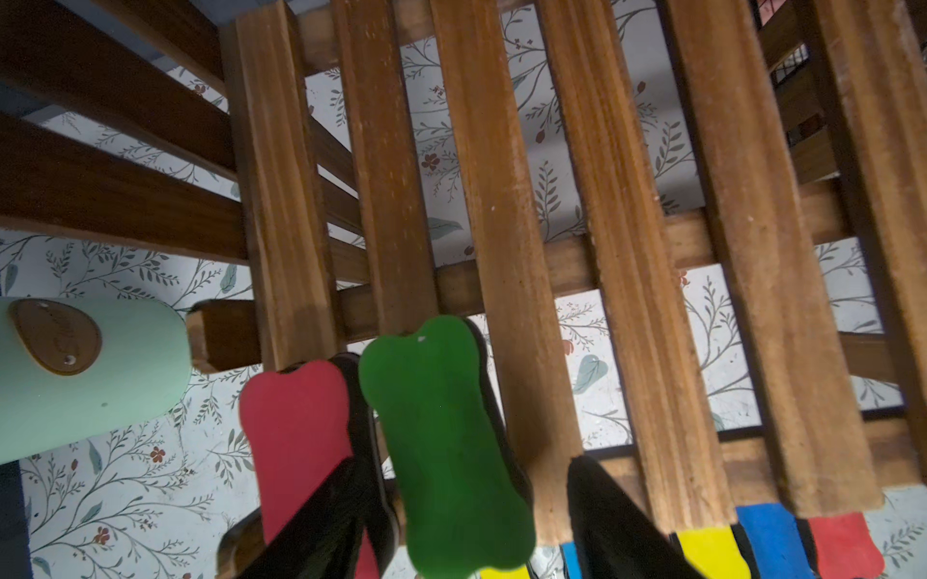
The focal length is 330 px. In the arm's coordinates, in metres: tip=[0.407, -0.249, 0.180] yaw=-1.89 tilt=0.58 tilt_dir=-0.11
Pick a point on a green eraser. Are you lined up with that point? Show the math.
Green eraser: pixel (423, 372)
Where the gripper would land: (463, 472)
Error right in the picture ≈ -0.010 m
Error up in the picture ≈ 0.028 m
Picture right, in the arm's axes = (cos(yaw), sin(yaw)) = (cos(-1.89), sin(-1.89)) = (-0.314, -0.949)
Picture up, in the arm's axes = (-sin(yaw), cos(yaw)) = (0.949, -0.314)
Move = error right · picture right + error up · picture up = -0.010 · (-0.314, -0.949) + 0.028 · (0.949, -0.314) = (0.030, 0.001) m
Goal = tip + move = (0.407, -0.249) + (0.030, 0.001) = (0.437, -0.248) m
Length of the move = √(0.030² + 0.001²) = 0.030 m
Lined up (within 0.02 m)? 0.030 ≥ 0.02, so no
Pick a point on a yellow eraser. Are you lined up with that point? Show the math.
Yellow eraser: pixel (709, 545)
Where the gripper would land: (463, 472)
Error right in the picture ≈ 0.143 m
Error up in the picture ≈ -0.096 m
Picture right, in the arm's axes = (cos(yaw), sin(yaw)) = (cos(-1.89), sin(-1.89)) = (-0.314, -0.949)
Picture up, in the arm's axes = (-sin(yaw), cos(yaw)) = (0.949, -0.314)
Move = error right · picture right + error up · picture up = 0.143 · (-0.314, -0.949) + (-0.096) · (0.949, -0.314) = (-0.136, -0.106) m
Goal = tip + move = (0.407, -0.249) + (-0.136, -0.106) = (0.271, -0.355) m
Length of the move = √((-0.136)² + (-0.106)²) = 0.172 m
Lined up (within 0.02 m)? 0.172 ≥ 0.02, so no
